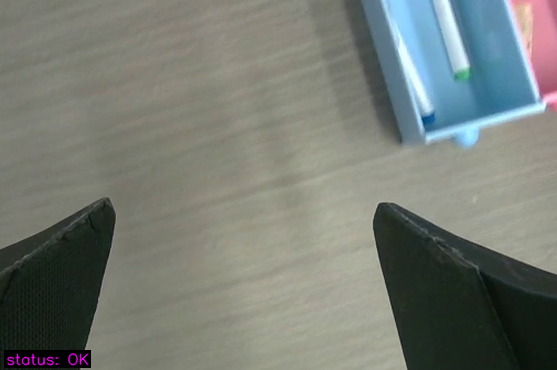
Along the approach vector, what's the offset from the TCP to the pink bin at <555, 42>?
19.8 cm

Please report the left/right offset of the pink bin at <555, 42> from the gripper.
Right 23.8 cm

